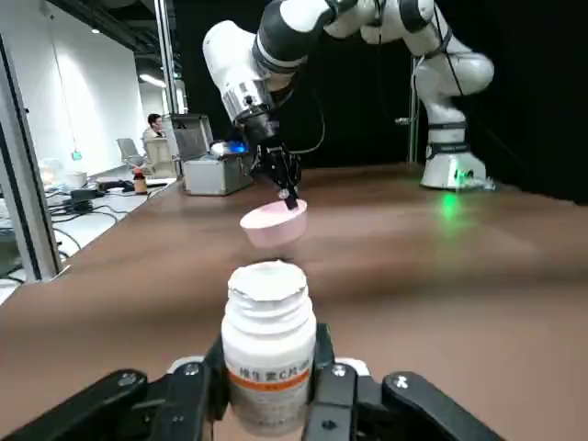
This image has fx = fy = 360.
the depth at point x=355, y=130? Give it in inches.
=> 68.5 inches
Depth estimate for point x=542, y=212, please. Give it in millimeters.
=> 790 millimeters
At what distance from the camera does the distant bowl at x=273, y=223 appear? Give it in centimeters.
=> 60.1 centimeters
